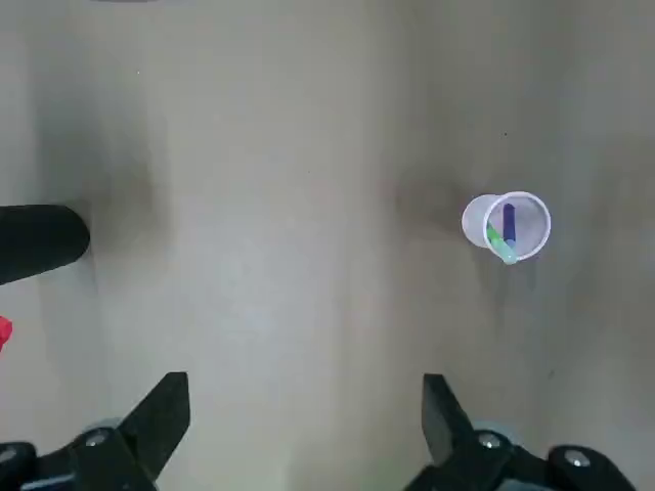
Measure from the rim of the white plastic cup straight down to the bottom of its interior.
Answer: 8.5cm
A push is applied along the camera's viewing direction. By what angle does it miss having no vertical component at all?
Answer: 82°
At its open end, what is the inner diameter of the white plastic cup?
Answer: 8.0cm
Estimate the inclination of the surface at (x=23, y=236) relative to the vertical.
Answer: 3°
